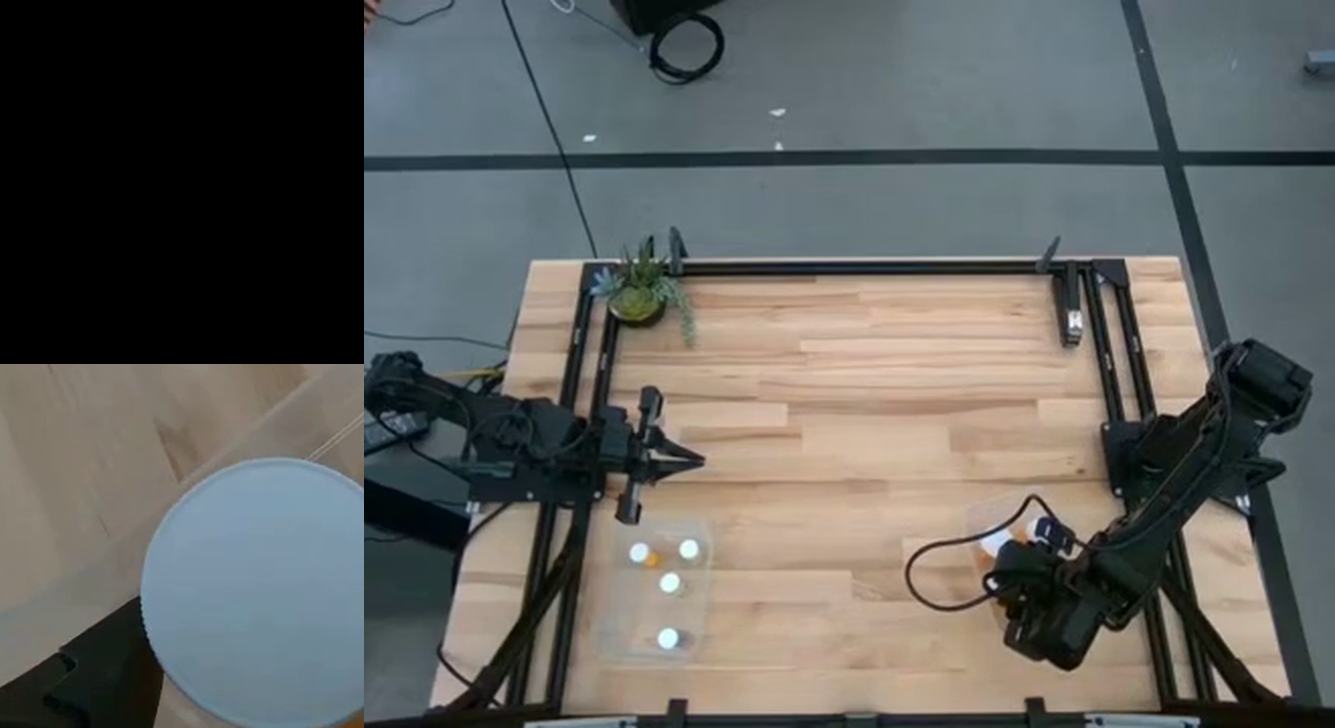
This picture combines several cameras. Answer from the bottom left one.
**Of the two, point column 230, row 538 and point column 77, row 589, which one is farther back?**
Point column 77, row 589.

**Please tell me the depth of point column 306, row 526 as seen from the camera.**
3.2 inches.

**What is the distance between the camera and the round white cap at column 278, row 594?**
3.2 inches.

**Report the depth value at point column 242, row 513.**
3.2 inches.

**Based on this photo, what's the distance between point column 242, row 513 and the round white cap at column 278, row 594?**
0.6 inches.

**how far away is point column 213, row 592 from the camera in this shot**
3.2 inches.

**the depth at point column 253, row 725?**
3.1 inches.

**From the viewpoint of this shot, is point column 127, row 638 under 6 inches away? Write 1 for yes and 0 for no.**
1

